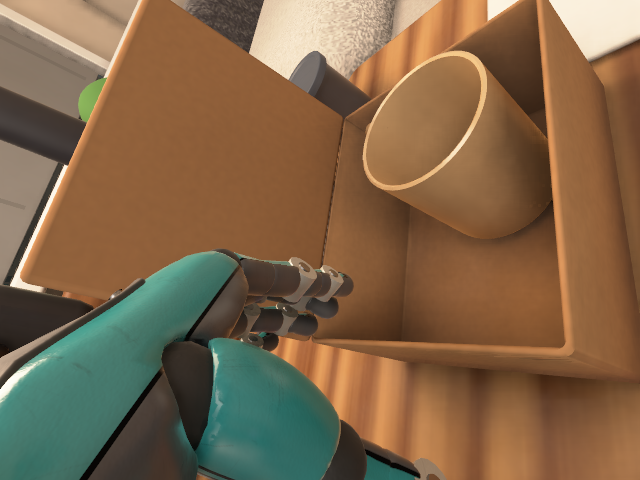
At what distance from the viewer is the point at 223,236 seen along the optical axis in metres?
0.21

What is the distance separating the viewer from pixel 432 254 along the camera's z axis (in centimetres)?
28.9

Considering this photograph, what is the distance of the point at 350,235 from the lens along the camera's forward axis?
0.27m

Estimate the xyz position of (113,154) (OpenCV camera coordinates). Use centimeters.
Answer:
(-10.4, -4.3, 18.1)

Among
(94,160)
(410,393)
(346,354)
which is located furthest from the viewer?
(346,354)

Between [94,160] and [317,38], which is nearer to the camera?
[94,160]

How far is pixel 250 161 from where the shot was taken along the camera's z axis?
23.0cm

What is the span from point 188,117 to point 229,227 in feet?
0.22

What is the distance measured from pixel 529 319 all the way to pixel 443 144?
0.14 m

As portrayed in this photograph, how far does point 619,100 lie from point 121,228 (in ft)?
0.96

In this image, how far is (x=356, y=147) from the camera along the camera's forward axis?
0.967 feet

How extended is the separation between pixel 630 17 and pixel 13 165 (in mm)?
1118

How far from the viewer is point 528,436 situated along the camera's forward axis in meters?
0.20

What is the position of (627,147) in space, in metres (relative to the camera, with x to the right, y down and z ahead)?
(0.177, -0.053, 0.207)

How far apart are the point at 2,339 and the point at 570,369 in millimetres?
349

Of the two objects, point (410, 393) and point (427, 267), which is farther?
point (427, 267)

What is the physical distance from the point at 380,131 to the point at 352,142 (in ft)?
0.16

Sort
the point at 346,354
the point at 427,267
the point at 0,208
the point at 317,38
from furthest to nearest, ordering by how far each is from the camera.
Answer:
the point at 0,208 → the point at 317,38 → the point at 346,354 → the point at 427,267

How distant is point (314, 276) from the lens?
114 millimetres

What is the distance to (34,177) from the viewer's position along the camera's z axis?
877 millimetres

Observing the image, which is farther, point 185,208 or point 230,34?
point 230,34

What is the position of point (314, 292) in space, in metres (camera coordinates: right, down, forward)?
(-0.002, 0.017, 0.118)

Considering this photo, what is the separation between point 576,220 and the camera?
0.15 meters
